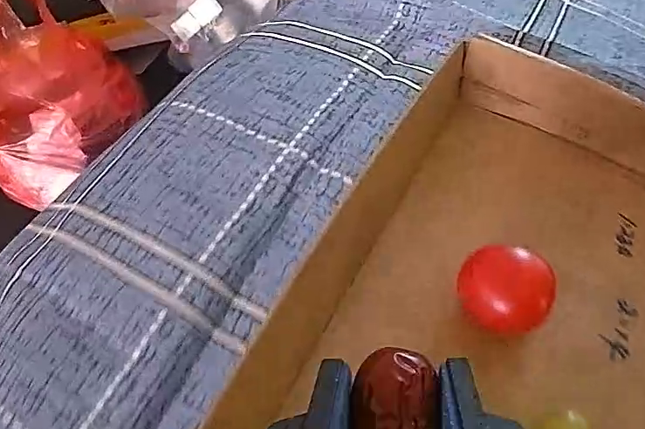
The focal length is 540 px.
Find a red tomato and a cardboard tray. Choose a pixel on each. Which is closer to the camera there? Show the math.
Red tomato: at (504, 283), depth ≈ 17.7 cm
Cardboard tray: at (513, 146), depth ≈ 25.0 cm
Comparison: 17.7 < 25.0
Closer to the camera: red tomato
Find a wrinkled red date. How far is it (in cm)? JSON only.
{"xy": [397, 382], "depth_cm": 11.2}
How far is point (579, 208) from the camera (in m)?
0.232
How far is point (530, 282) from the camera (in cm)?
17.8
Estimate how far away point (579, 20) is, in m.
0.323
